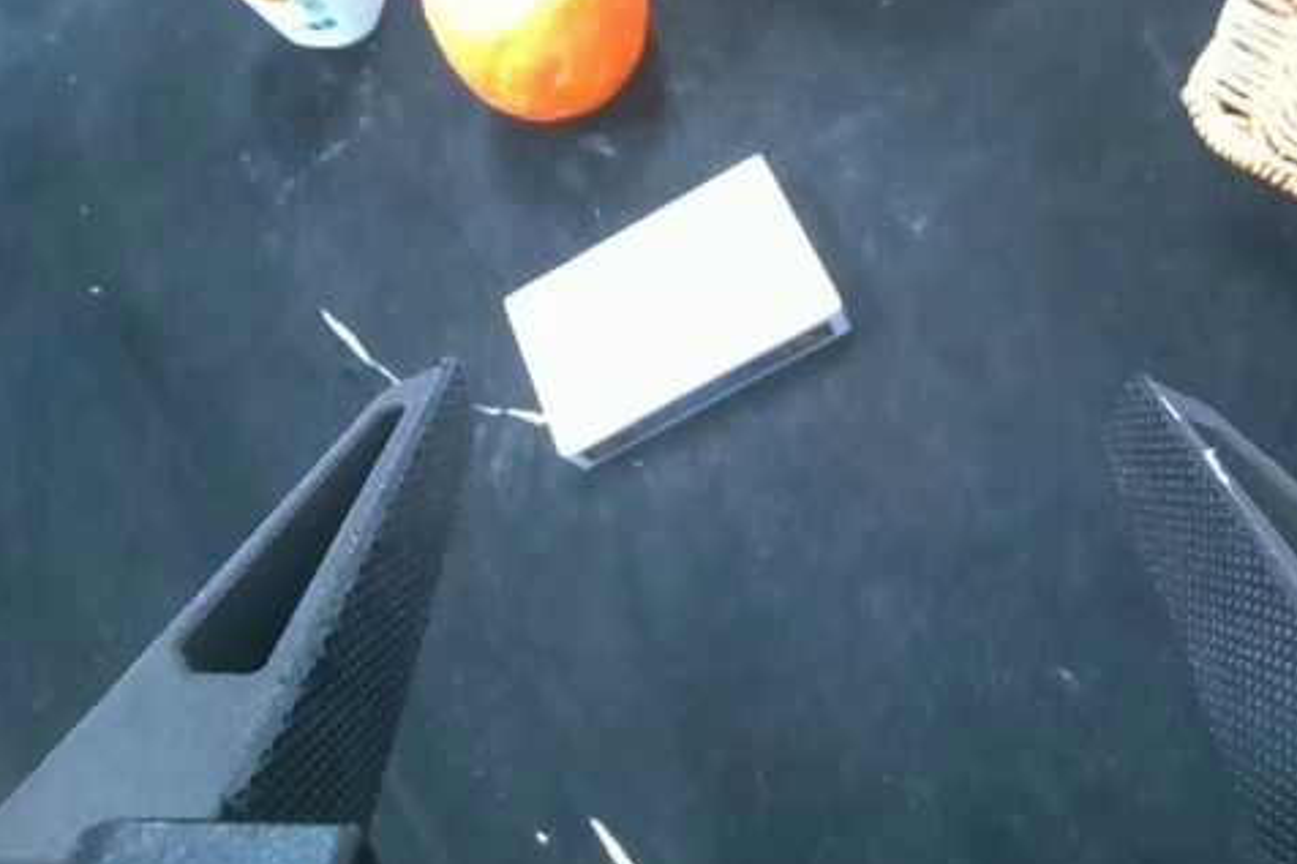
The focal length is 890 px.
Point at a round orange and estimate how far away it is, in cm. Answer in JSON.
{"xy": [540, 6], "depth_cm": 27.3}
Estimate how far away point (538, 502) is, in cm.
29.0
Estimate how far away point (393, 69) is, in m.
0.366
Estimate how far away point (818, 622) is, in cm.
25.3
